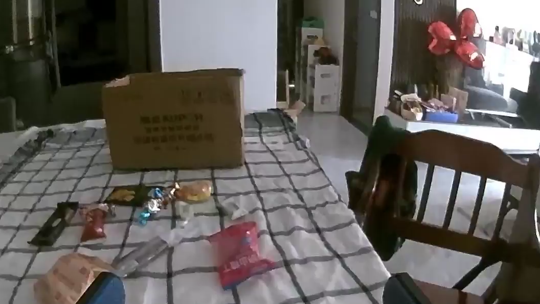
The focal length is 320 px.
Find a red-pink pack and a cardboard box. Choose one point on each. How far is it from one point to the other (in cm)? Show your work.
Red-pink pack: at (239, 260), depth ~ 29.5 cm
Cardboard box: at (162, 120), depth ~ 47.6 cm
Gap across the image ~ 21.5 cm
Depth gap = 47.6 - 29.5 = 18.1 cm
Distance = sqrt(gap across the image**2 + depth gap**2) = sqrt(21.5**2 + 18.1**2) = 28.1 cm
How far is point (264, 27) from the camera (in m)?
1.470
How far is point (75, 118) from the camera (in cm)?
87.5
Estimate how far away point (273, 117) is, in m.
0.779
